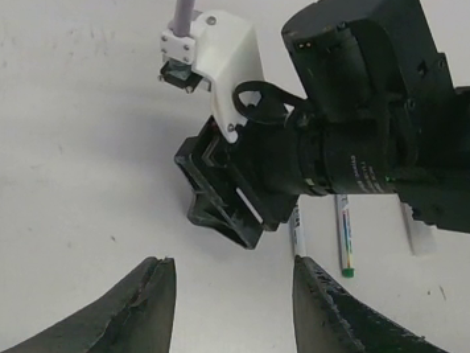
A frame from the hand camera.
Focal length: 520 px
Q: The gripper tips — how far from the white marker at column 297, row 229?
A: 33.3 cm
